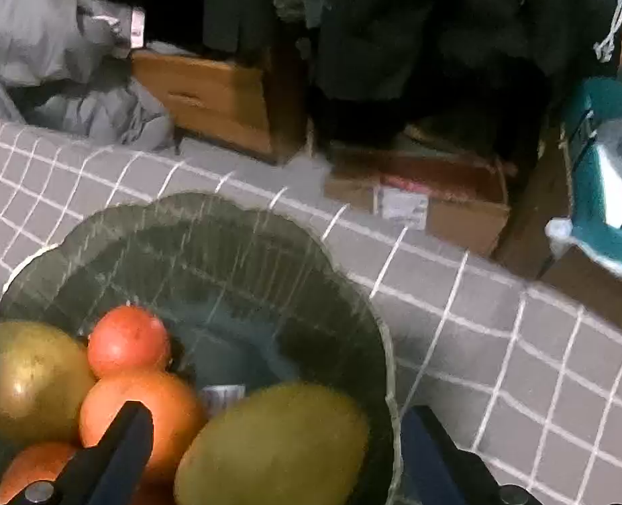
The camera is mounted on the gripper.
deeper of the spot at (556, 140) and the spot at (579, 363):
the spot at (556, 140)
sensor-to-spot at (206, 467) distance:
5 inches
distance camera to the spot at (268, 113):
27 inches
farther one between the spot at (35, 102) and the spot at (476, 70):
the spot at (35, 102)
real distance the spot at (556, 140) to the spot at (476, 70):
5 inches
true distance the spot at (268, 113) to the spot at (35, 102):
17 inches
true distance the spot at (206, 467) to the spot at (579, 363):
8 inches
